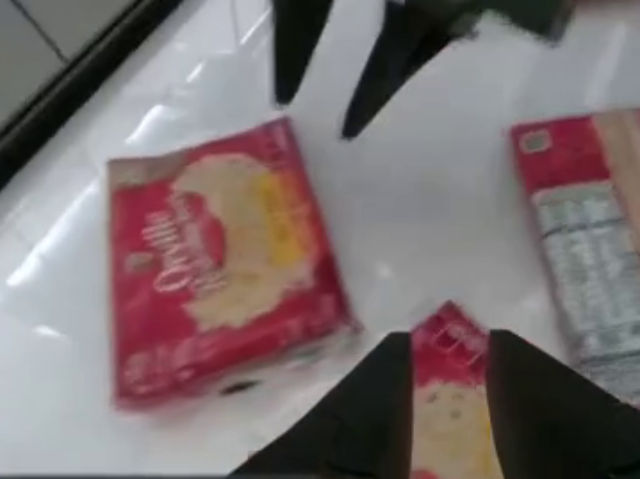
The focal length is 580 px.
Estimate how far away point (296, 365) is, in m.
0.258
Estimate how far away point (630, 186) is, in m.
0.272
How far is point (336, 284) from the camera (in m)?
0.266
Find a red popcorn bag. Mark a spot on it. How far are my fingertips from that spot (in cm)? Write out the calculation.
Where the fingertips would meet: at (448, 365), depth ≈ 11.0 cm
Red popcorn bag: at (230, 296), depth ≈ 26.8 cm
Forward = object depth − fingertip depth = 26.8 − 11.0 = 15.8 cm
Right of the fingertips ≈ -8.6 cm
Down from the fingertips ≈ -0.4 cm
Total distance = √(forward² + right² + down²) = √(15.8² + (-8.6)² + (-0.4)²) = 18.0 cm
